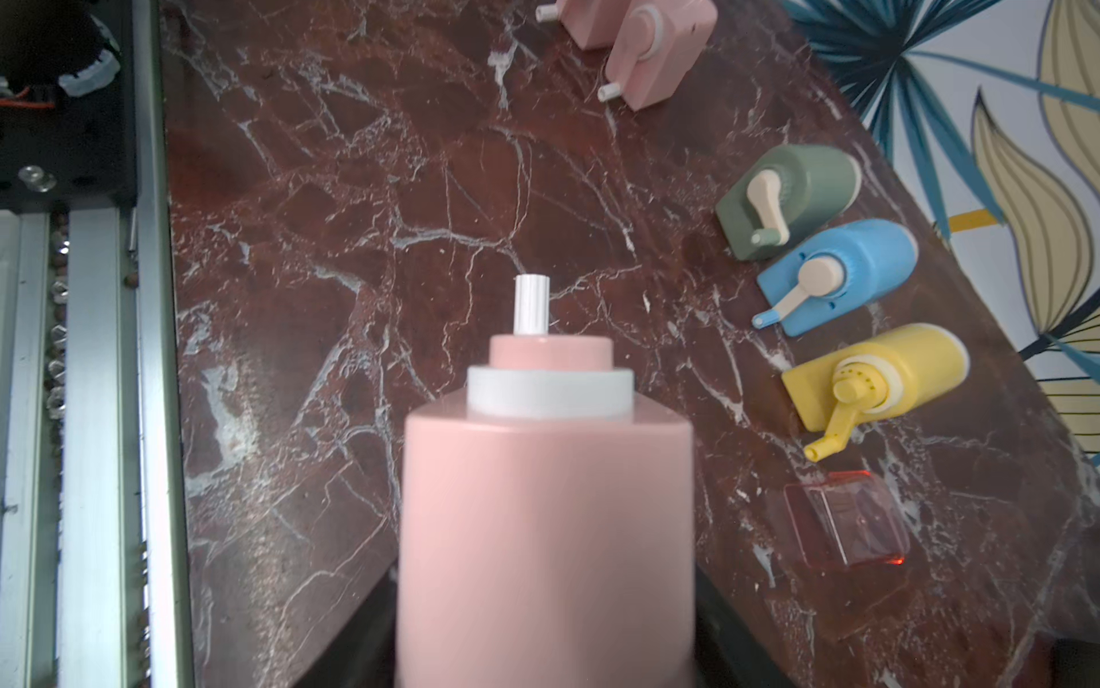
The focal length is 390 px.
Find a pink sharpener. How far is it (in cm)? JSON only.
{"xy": [544, 507], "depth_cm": 6.4}
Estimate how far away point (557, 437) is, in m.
0.065
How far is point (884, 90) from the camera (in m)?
0.489
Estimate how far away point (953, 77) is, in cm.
43.3
